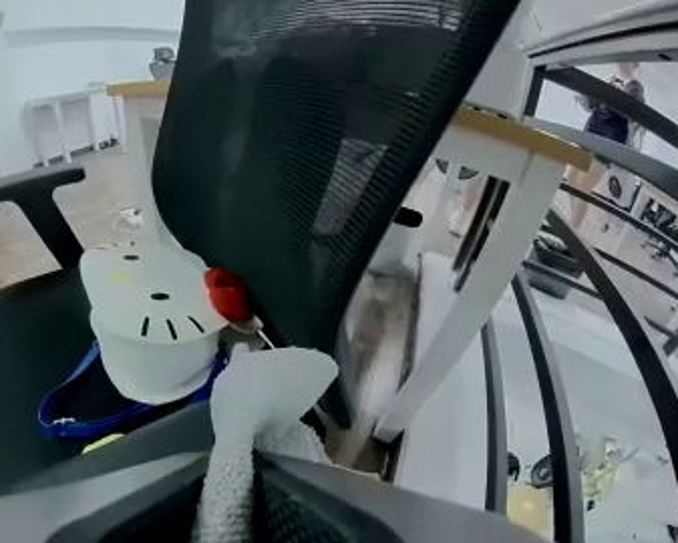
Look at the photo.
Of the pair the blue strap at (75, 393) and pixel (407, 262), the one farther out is pixel (407, 262).
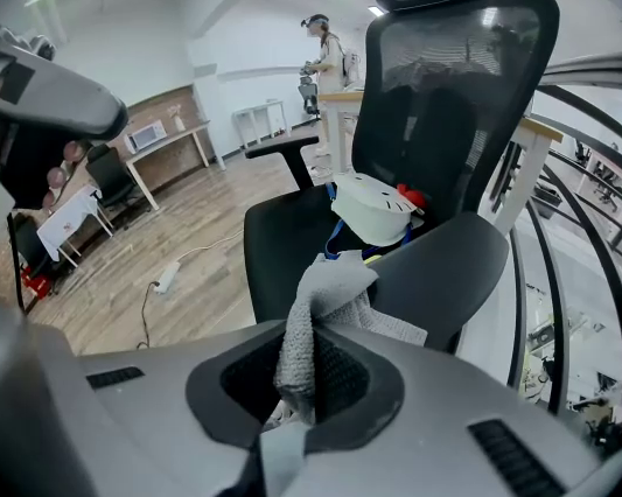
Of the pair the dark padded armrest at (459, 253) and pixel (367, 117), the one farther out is pixel (367, 117).
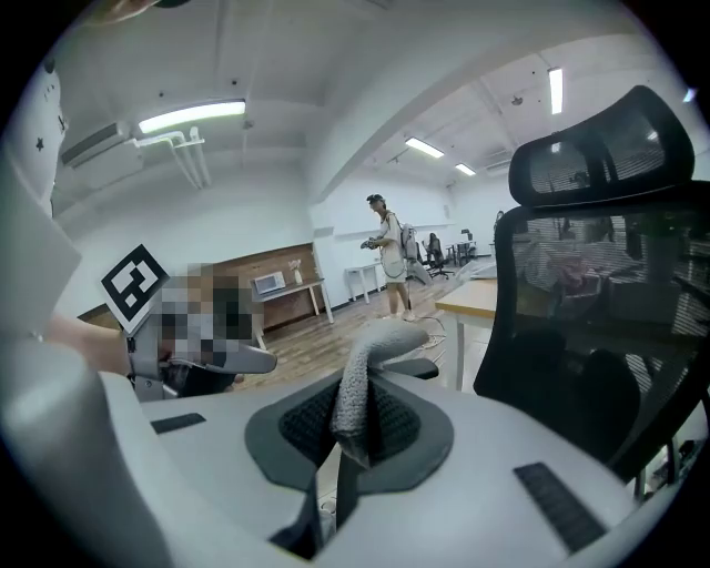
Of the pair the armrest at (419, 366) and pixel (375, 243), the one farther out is pixel (375, 243).
